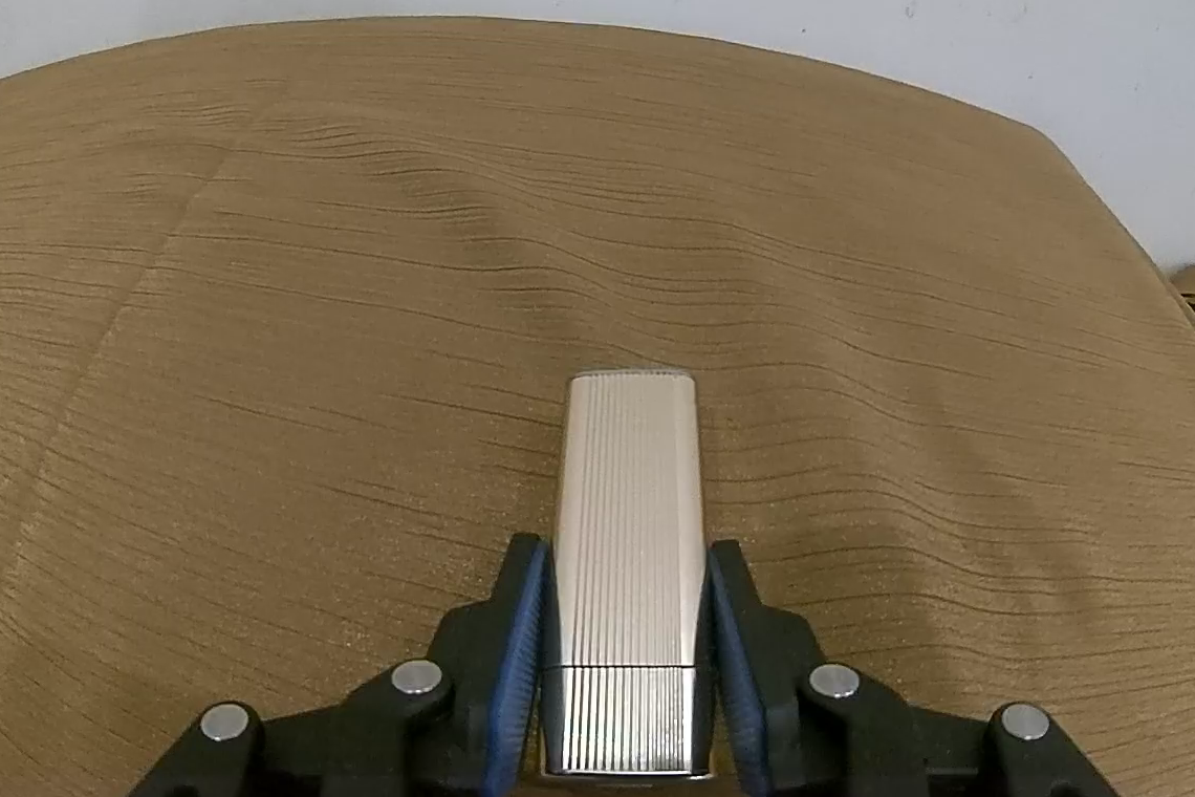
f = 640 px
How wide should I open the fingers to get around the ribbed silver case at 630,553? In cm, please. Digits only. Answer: 2.6
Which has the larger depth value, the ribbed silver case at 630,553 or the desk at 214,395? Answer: desk
